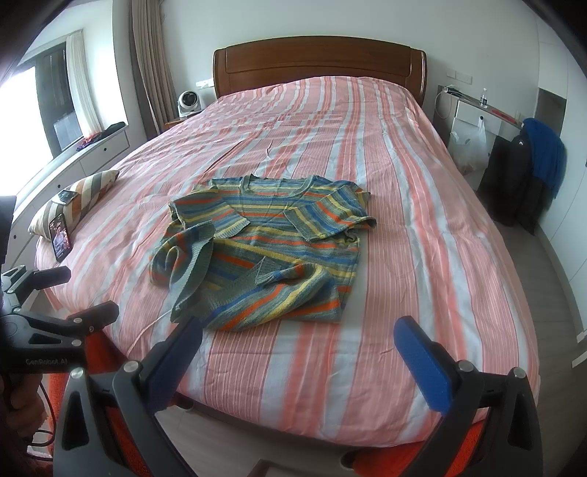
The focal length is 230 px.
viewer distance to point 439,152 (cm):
72.0
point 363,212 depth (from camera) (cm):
38.7
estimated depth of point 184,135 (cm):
82.9
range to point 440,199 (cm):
41.6
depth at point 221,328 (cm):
25.3
